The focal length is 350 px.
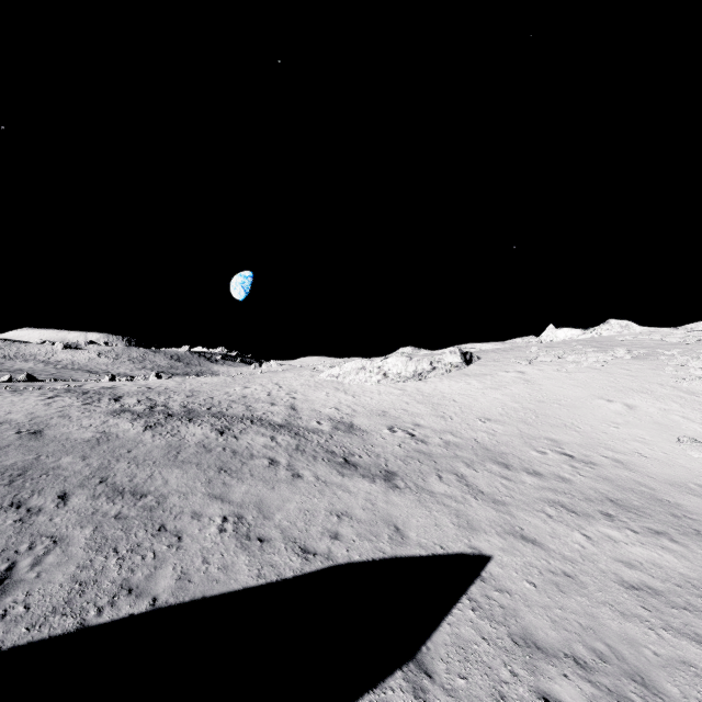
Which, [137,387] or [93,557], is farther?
[137,387]

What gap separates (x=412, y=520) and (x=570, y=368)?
80.9ft

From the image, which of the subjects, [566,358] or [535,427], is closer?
[535,427]

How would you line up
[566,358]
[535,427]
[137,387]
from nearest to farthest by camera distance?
[535,427]
[566,358]
[137,387]

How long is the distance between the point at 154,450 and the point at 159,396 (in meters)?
16.8

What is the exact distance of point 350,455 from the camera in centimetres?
1648

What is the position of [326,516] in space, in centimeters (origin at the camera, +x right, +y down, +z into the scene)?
(-78, 525, 1116)

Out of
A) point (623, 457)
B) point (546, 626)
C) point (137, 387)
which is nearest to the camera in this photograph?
point (546, 626)

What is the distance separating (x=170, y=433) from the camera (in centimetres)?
1756

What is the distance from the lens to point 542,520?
466 inches

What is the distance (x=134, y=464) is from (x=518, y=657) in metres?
13.2

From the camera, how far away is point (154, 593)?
291 inches

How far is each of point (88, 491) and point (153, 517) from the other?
2701mm

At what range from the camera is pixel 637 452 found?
668 inches

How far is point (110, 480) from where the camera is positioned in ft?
38.7

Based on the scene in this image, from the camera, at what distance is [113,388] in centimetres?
3519

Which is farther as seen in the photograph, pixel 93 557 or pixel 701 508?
pixel 701 508

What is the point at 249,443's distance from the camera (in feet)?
56.2

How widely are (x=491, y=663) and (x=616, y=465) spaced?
13144 millimetres

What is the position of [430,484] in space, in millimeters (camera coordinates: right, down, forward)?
(3179, 5327, 14031)

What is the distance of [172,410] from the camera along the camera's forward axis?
23094 millimetres

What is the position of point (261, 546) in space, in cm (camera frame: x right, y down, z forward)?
(-238, 522, 936)

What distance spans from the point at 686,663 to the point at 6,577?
45.3ft
